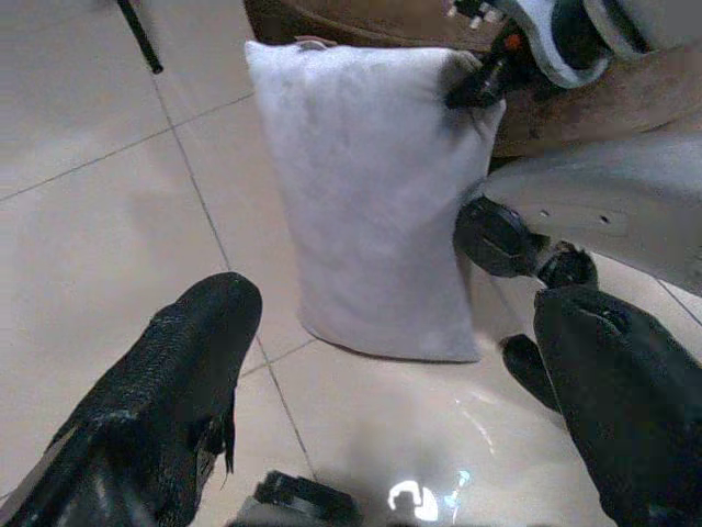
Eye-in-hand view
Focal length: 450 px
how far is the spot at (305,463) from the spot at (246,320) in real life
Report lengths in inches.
That's roughly 22 inches.
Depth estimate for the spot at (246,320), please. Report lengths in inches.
Around 4 inches.
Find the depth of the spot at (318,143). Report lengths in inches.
The spot at (318,143) sits about 16 inches away.
